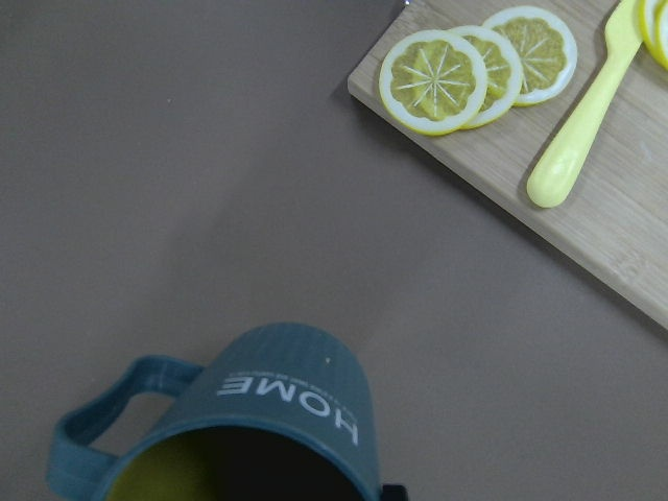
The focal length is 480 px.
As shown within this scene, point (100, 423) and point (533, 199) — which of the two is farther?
point (533, 199)

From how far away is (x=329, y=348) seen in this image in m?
0.192

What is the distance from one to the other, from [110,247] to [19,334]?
0.238 feet

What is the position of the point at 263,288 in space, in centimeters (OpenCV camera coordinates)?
(-4.2, 2.3, 28.1)

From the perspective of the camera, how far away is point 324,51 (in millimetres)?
295

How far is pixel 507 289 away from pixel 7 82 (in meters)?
0.329

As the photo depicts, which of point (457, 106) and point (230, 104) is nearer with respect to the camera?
point (457, 106)

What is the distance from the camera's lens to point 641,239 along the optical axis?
0.857ft

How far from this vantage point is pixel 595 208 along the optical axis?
263 millimetres

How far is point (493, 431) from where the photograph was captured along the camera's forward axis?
26.9 cm

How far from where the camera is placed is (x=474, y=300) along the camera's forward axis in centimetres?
27.7

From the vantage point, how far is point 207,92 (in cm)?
29.5

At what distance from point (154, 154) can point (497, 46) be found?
0.207 meters

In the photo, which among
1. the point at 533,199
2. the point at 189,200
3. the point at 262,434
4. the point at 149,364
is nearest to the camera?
the point at 262,434

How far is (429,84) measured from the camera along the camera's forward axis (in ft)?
0.871

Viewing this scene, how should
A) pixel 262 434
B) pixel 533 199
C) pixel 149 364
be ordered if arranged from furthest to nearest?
pixel 533 199 > pixel 149 364 > pixel 262 434

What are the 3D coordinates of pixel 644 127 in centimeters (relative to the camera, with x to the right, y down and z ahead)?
(17.1, -6.7, 26.7)

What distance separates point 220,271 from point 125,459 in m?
0.158

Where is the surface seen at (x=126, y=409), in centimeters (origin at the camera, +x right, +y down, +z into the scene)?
(-11.9, 9.2, 27.6)

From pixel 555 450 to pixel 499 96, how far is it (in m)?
0.198

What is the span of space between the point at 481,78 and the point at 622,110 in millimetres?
82

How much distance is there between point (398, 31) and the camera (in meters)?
0.277

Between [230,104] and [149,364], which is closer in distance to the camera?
[149,364]
